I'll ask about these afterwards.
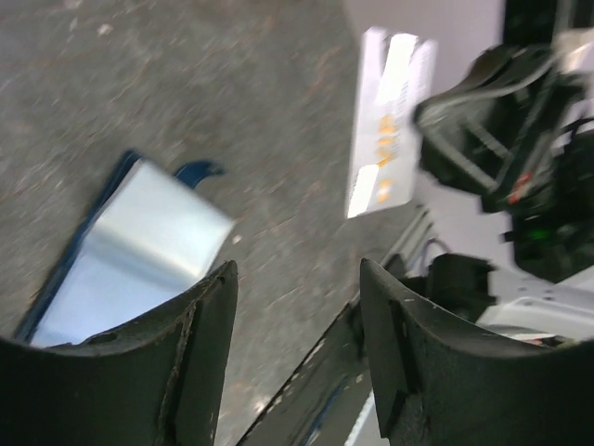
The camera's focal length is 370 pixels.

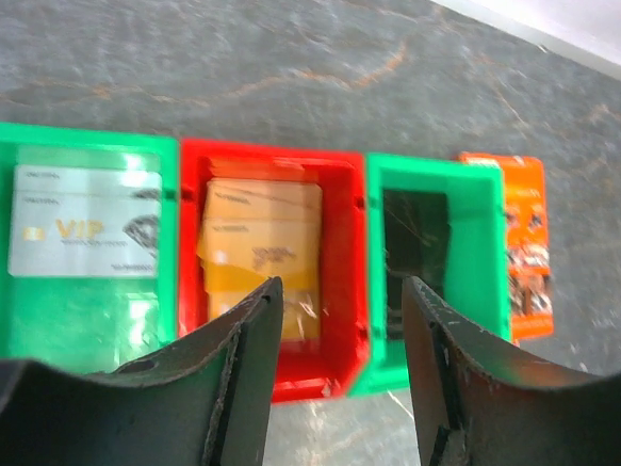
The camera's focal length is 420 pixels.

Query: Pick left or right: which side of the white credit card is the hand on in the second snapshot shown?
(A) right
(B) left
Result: A
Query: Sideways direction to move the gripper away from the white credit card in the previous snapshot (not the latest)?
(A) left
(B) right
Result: A
